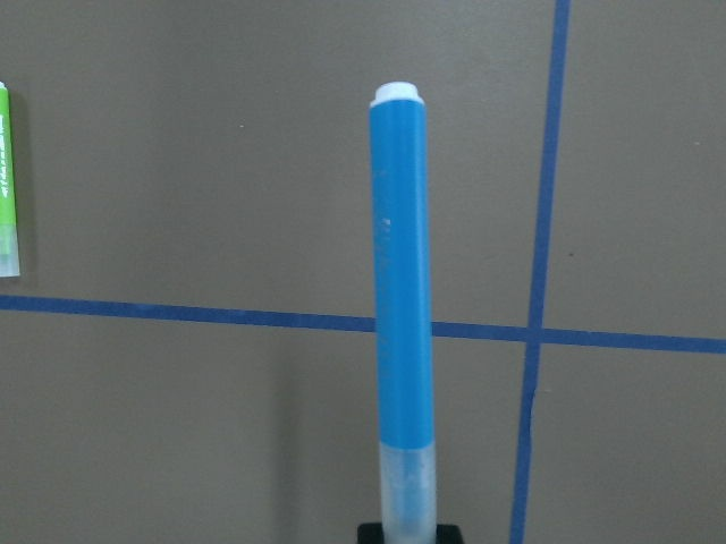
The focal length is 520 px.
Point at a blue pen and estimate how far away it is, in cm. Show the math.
Pixel: (397, 108)
Edges: (377, 313), (430, 312)
Apparent size = √((430 − 377)² + (313 − 312)²) = 53 px
Actual size ≈ 1.4 cm
Distance = focal length × actual size / apparent size = 520 × 1.4 / 53 = 13.7 cm
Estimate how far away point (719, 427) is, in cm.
37.2
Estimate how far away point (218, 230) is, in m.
0.37
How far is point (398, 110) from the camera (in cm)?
12.9
